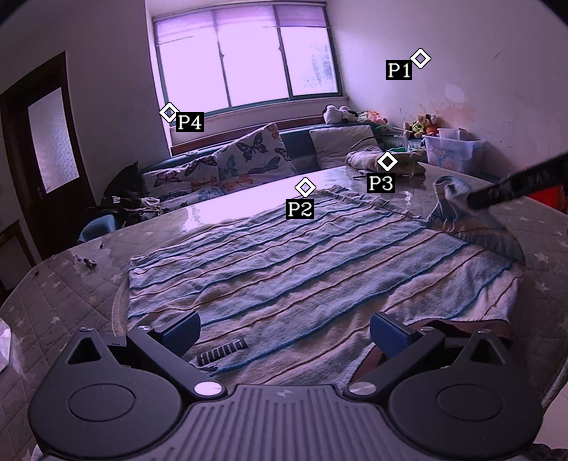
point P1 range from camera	153.4 cm
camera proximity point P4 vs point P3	Point P3
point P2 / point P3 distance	20.4 cm
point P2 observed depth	59.1 cm
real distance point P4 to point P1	248.1 cm
